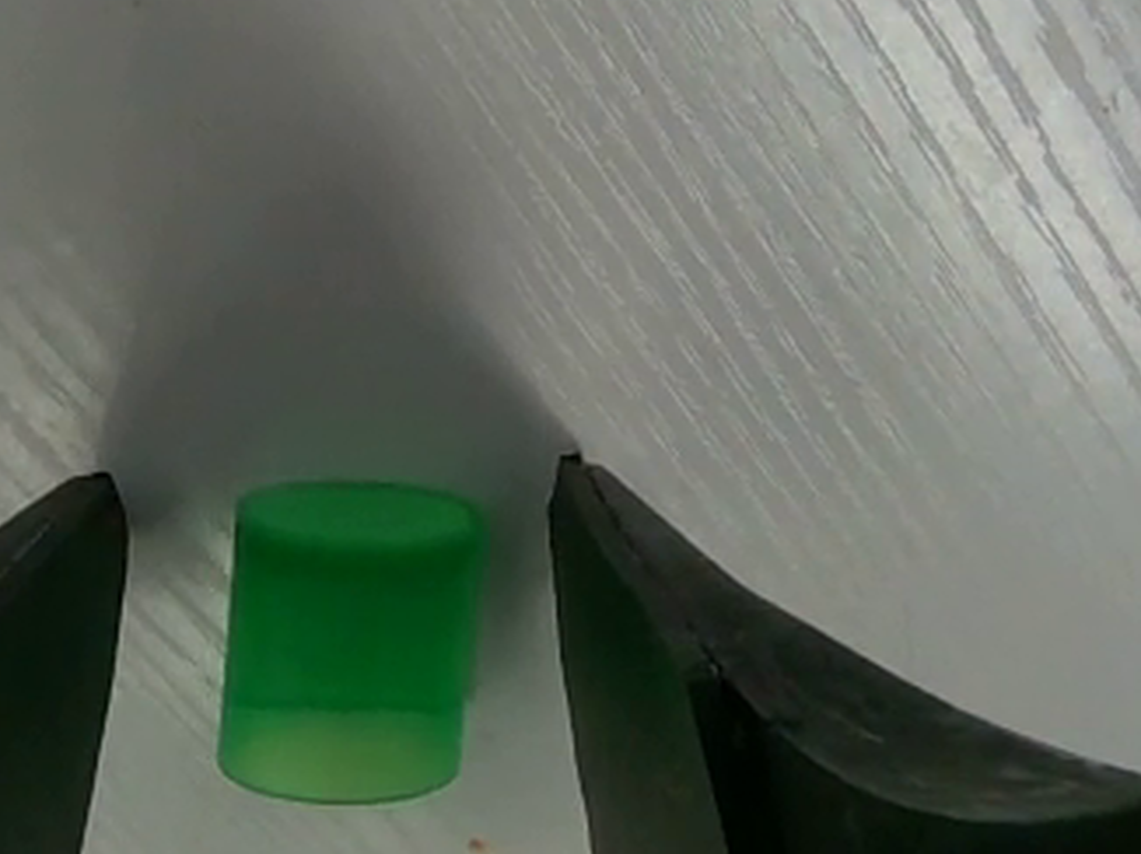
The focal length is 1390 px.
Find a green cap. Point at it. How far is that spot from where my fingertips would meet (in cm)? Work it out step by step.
Where the fingertips would meet: at (336, 497), depth ≈ 14.9 cm
Green cap: at (351, 572), depth ≈ 14.1 cm
Ahead = object depth − fingertip depth = 14.1 − 14.9 = -0.8 cm
Right of the fingertips ≈ 0.2 cm
Down from the fingertips ≈ 0.7 cm
Total distance = √(ahead² + right² + down²) = √((-0.8)² + 0.2² + 0.7²) = 1.1 cm
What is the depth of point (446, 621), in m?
0.14
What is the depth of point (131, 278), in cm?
14.1
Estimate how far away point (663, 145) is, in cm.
13.5
